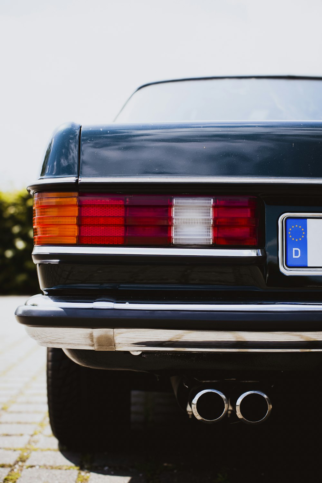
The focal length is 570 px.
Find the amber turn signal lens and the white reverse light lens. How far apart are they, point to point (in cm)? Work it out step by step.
Amber turn signal lens: pixel (55, 218), depth: about 128.4 cm
White reverse light lens: pixel (192, 221), depth: about 124.1 cm
Offset in the image plane: about 30.3 cm
Depth offset = 128.4 - 124.1 = 4.3 cm
Total distance = sqrt(offset in the image plane^2 + depth offset^2) = sqrt(30.3^2 + 4.3^2) = 30.6 cm
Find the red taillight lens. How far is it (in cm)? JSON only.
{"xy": [146, 219], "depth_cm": 124.7}
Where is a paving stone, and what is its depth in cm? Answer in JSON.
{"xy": [54, 459], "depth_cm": 160.7}
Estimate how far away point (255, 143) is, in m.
1.27
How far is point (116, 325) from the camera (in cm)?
118.1
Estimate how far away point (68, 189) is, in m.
1.27
